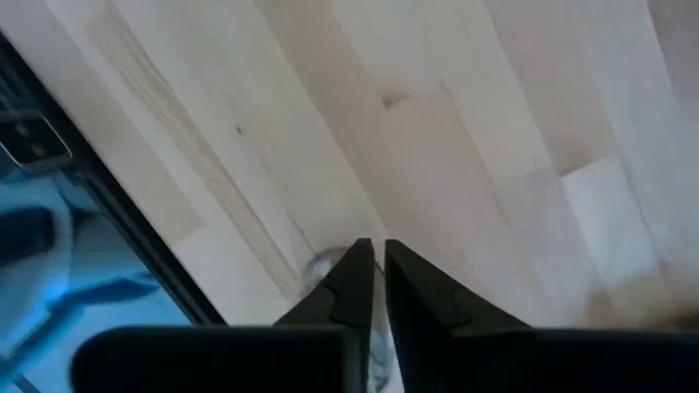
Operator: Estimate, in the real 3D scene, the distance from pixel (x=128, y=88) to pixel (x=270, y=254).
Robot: approximately 7.1 inches
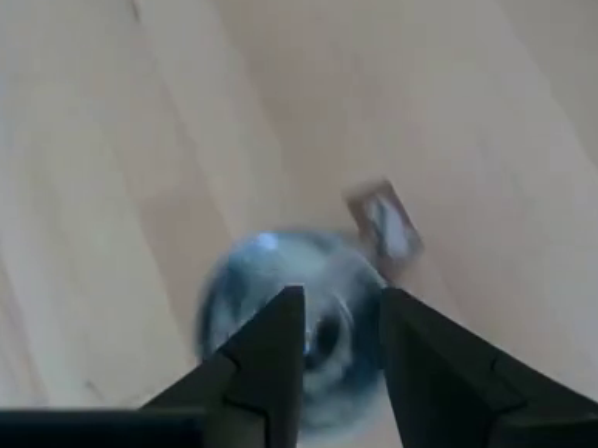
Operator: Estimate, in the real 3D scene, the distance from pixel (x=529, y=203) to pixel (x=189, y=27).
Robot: approximately 8.7 inches
